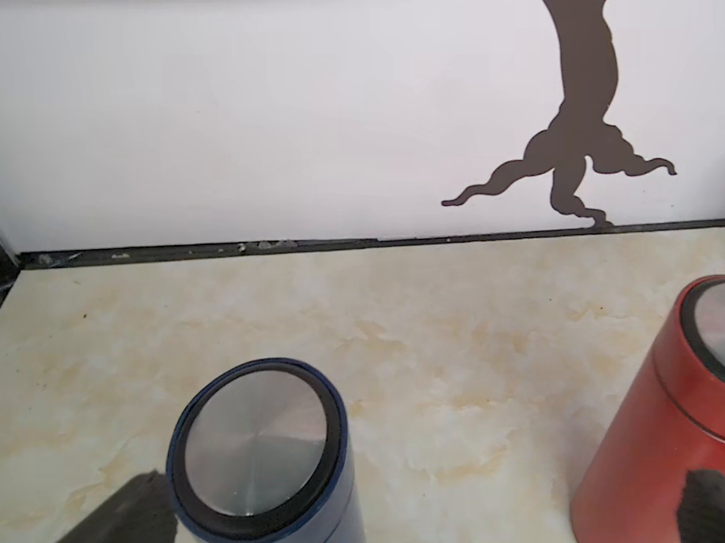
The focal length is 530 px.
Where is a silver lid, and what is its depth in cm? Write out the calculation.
Location: (253, 448)
Edge pixels: (212, 395), (298, 489)
Size in the image = √((298 − 212)² + (489 − 395)²) = 127 px
Real size ≈ 4.5 cm
Distance = focal length × real size ÷ size in the image = 530 × 4.5 ÷ 127 = 18.8 cm
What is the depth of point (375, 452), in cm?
39.9
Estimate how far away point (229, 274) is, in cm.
51.4
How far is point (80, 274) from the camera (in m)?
0.511
